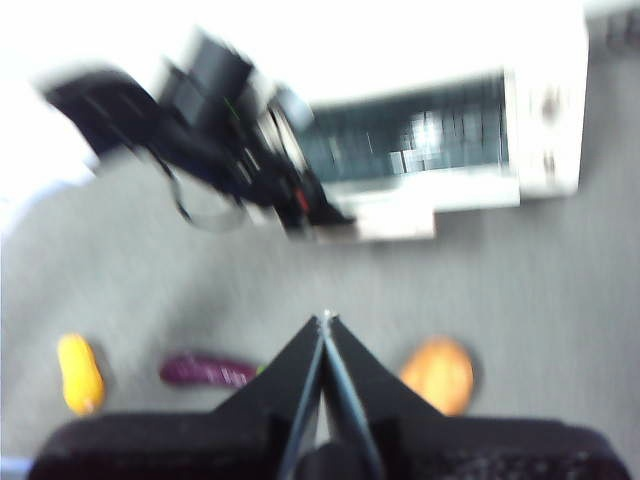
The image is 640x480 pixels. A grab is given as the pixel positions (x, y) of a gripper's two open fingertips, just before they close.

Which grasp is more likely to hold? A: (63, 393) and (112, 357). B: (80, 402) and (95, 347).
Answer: A

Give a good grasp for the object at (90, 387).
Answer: [[62, 389], [113, 358]]

